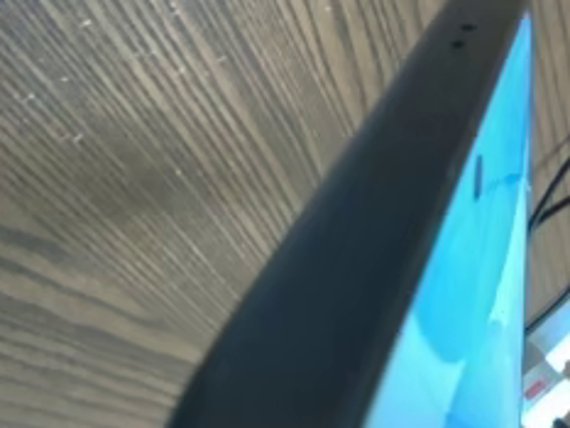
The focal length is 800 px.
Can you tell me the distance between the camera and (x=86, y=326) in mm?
315

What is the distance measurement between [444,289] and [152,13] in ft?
0.634

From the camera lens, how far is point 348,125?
1.057 feet

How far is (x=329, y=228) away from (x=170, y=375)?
32.1 centimetres

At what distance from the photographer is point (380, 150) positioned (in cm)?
7.1

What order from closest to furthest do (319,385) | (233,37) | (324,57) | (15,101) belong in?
(319,385) → (15,101) → (233,37) → (324,57)

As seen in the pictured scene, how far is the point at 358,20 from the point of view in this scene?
0.937 ft

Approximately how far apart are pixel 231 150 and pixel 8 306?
0.306 feet

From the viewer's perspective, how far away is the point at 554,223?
500mm

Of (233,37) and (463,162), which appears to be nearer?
(463,162)

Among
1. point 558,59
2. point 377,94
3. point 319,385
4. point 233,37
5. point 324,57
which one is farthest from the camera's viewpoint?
point 558,59

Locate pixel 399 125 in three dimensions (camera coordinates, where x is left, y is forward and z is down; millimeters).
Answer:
(-11, 73, -8)

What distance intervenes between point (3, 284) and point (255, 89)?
10.6 centimetres

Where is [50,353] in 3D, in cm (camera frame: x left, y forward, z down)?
(8.8, 31.5, 5.3)

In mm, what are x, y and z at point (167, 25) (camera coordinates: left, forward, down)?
(33, 246, -55)

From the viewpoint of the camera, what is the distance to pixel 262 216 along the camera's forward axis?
33.1 centimetres

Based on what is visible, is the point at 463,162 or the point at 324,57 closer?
the point at 463,162

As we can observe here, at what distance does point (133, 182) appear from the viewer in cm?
28.0

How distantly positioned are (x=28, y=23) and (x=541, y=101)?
0.847 feet

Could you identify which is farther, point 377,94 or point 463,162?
point 377,94

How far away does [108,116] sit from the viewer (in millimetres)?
256

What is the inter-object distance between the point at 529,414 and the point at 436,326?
0.574m

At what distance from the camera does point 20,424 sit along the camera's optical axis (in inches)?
13.15
